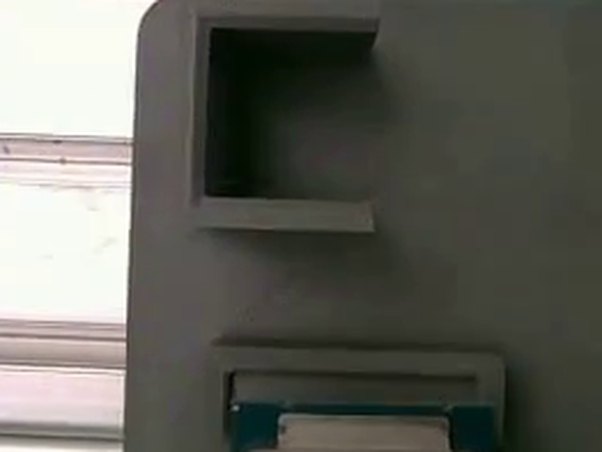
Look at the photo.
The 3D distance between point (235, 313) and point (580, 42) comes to 9 cm.
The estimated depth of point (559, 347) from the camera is 19 cm.
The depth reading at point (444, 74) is 19 cm.
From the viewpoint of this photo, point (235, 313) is 19 cm away.
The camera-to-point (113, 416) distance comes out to 20 cm.
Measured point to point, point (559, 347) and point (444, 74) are 6 cm apart.
